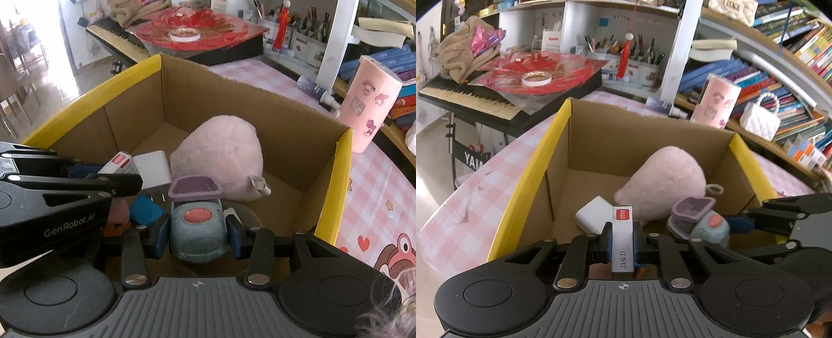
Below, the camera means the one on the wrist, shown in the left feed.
- the small silver staple box at <119, 162> z-depth: 0.155 m
- depth reading for point <215, 170>: 0.166 m
- estimated 3D distance, point <215, 170> to the small silver staple box at <119, 162>: 0.077 m
- measured depth of point <28, 210>: 0.057 m
